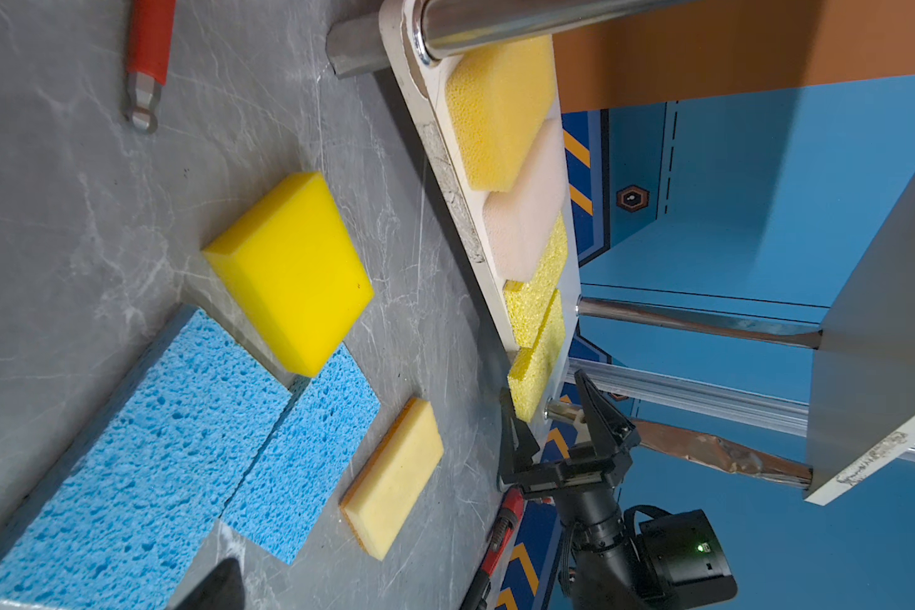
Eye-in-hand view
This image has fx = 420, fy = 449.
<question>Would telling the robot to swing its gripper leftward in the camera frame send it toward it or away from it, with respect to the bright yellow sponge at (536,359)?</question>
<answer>away from it</answer>
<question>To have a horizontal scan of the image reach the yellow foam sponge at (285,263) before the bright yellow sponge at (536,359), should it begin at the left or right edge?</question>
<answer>left</answer>
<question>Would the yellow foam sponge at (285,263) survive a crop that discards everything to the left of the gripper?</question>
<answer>no</answer>
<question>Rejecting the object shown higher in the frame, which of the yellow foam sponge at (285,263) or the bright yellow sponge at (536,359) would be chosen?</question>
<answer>the bright yellow sponge</answer>
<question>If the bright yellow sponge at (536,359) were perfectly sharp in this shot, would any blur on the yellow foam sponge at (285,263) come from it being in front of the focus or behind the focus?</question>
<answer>in front of the focus</answer>
